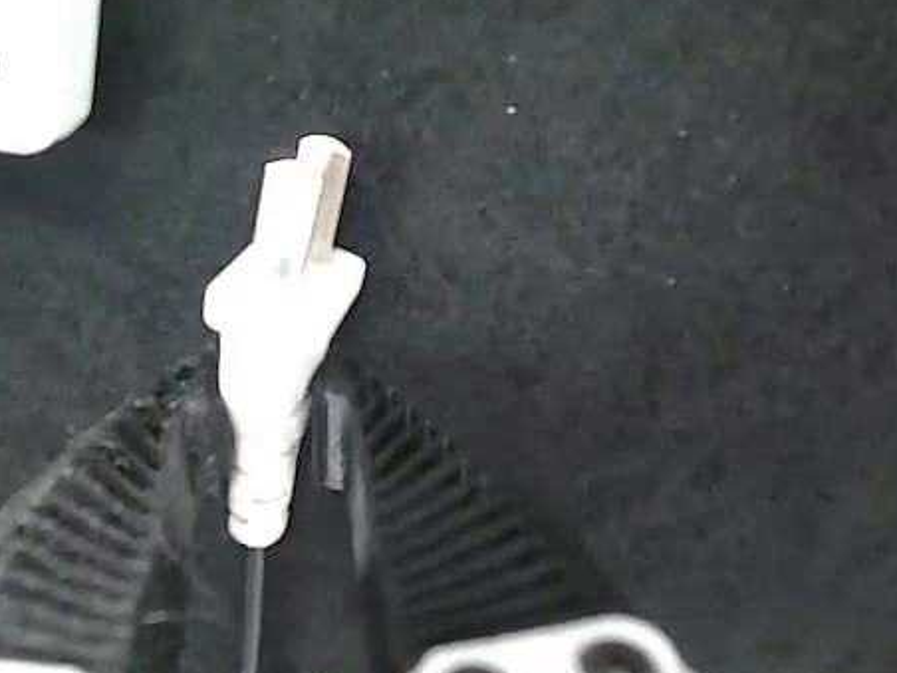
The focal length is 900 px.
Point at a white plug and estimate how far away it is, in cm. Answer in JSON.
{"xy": [278, 302], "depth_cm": 11.0}
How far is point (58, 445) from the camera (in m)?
0.125
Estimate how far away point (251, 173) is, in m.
0.115
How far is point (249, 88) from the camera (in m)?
0.112
